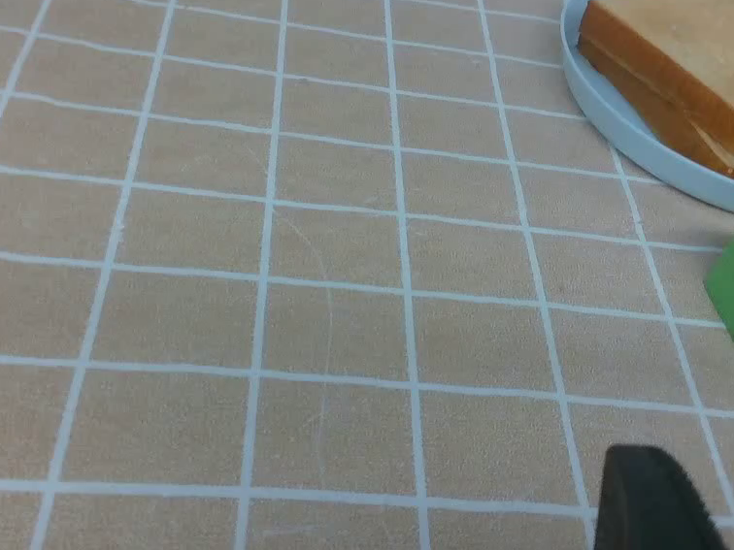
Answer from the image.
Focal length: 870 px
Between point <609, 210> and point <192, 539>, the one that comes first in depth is point <192, 539>.
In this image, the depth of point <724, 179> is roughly 33.6 centimetres.
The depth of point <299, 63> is 36.5 centimetres.
